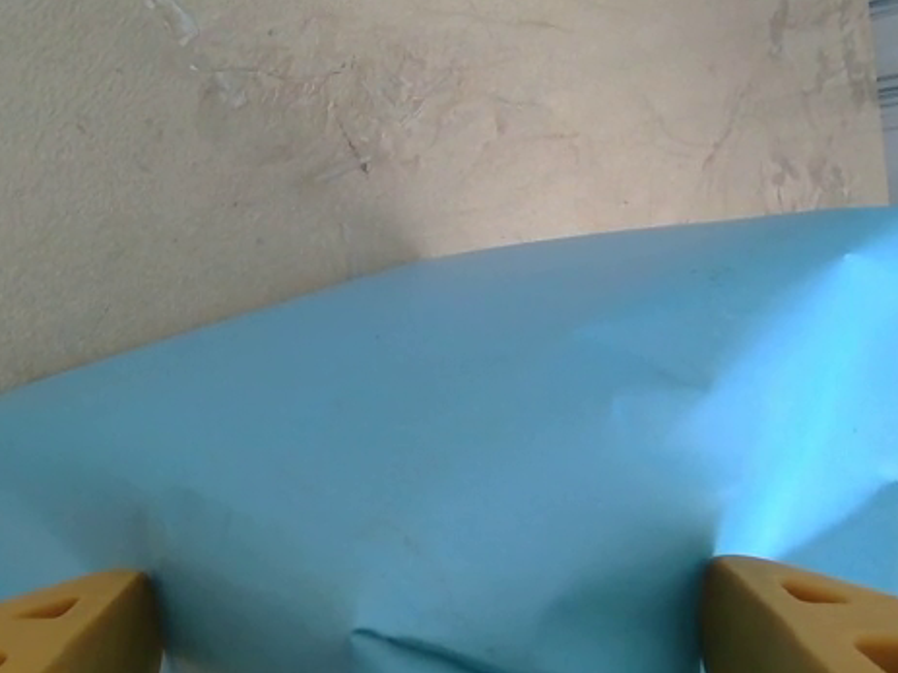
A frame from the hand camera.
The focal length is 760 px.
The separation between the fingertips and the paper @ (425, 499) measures 18mm.
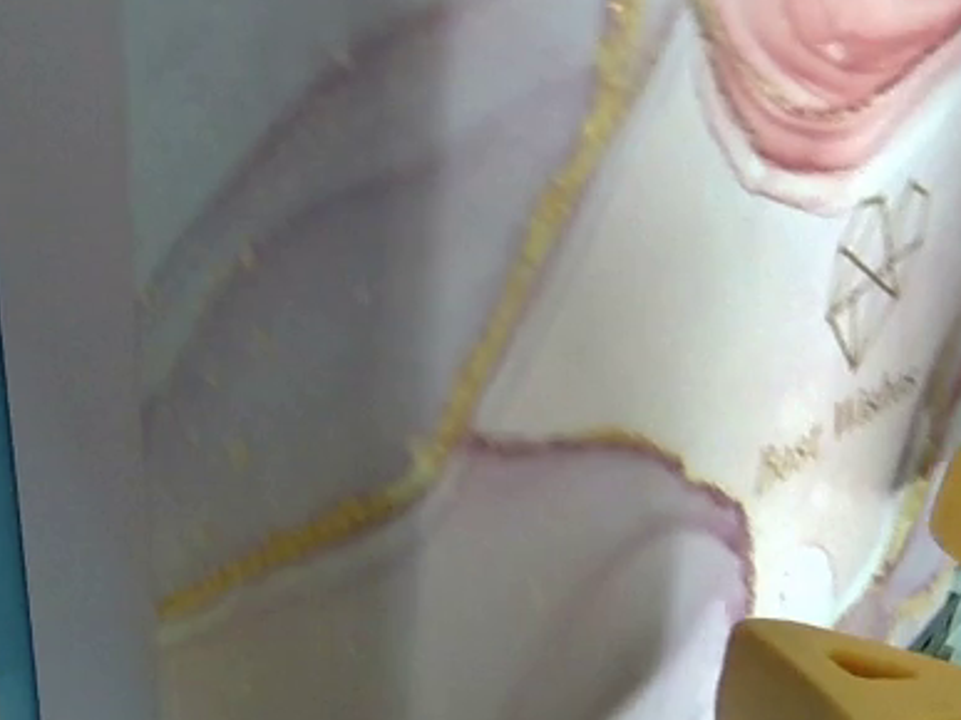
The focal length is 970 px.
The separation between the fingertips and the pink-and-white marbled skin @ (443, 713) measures 24mm.
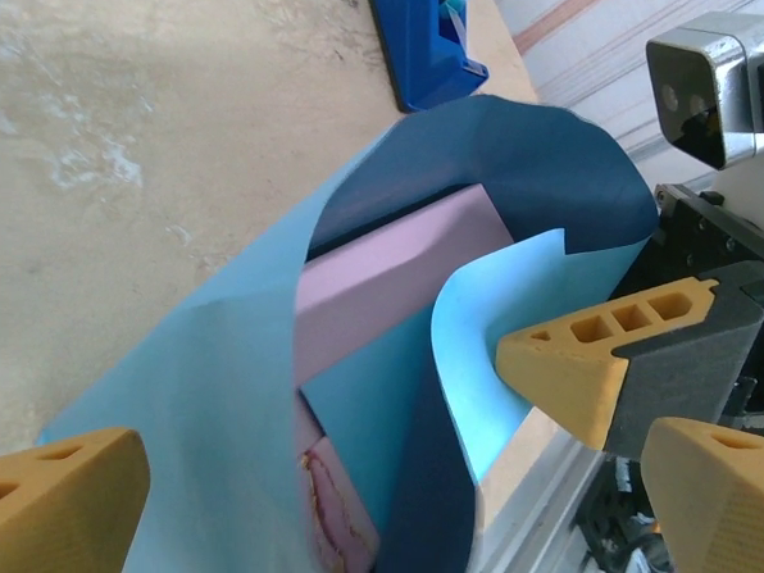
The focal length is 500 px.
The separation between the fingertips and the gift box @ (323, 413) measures 59mm.
